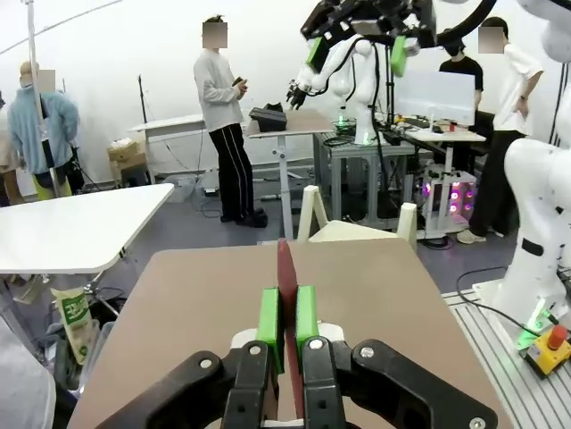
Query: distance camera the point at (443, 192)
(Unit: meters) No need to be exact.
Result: 2.33m
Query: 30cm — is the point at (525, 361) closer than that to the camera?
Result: No
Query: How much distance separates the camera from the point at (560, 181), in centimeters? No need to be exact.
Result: 42cm
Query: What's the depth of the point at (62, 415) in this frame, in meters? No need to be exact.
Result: 0.46m
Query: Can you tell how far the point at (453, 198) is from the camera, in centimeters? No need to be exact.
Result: 255cm
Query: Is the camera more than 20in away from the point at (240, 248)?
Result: Yes
